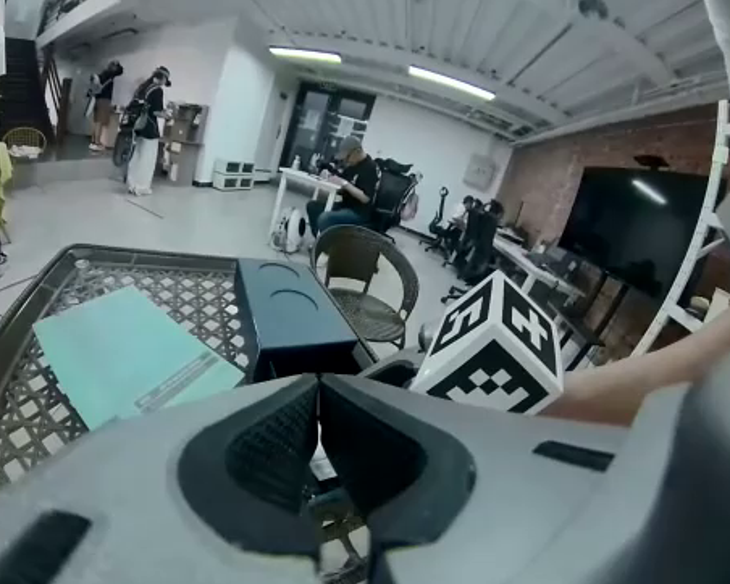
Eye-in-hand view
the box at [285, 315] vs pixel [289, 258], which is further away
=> Pixel [289, 258]
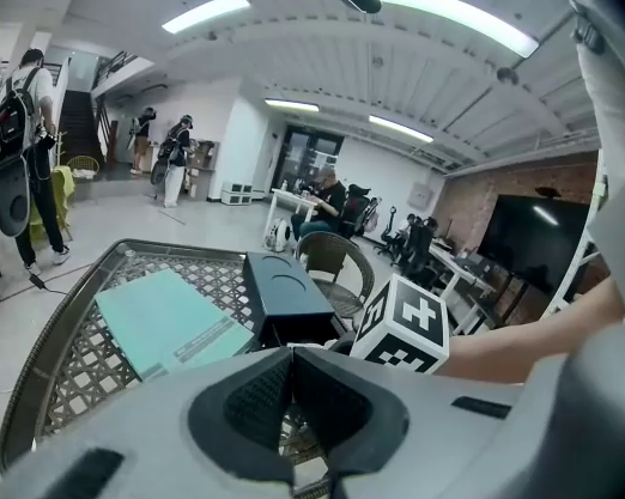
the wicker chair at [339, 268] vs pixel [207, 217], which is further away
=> Pixel [207, 217]
